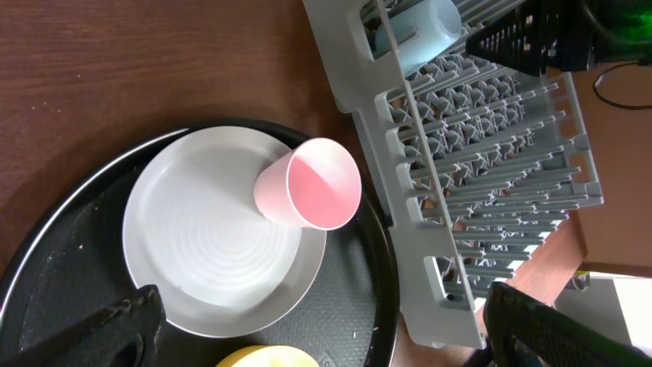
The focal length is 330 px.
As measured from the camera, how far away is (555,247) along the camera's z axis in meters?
0.714

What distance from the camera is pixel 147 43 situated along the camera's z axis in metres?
0.297

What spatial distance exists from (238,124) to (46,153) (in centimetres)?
14.7

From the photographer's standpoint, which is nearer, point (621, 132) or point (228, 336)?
point (228, 336)

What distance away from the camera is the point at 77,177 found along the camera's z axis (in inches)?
10.01

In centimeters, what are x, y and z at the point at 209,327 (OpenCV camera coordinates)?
(-9.9, 12.0, 27.7)

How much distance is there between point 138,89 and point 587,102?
79.9cm

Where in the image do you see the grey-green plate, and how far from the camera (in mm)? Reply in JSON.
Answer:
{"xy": [194, 255], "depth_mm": 290}

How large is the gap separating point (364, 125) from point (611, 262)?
0.781 metres

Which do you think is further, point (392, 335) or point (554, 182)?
point (554, 182)

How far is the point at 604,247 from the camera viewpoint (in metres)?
0.772

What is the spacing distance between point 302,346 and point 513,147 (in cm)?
51.4

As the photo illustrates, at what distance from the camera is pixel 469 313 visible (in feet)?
1.152

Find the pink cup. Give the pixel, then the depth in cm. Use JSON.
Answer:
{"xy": [311, 186], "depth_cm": 32.3}

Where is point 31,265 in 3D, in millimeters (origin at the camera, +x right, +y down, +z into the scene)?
(-200, 55, 221)

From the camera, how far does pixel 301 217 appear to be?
25.6 cm

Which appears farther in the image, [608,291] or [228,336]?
[608,291]

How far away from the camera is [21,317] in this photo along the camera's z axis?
0.221 m

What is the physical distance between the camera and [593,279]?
188.1 cm
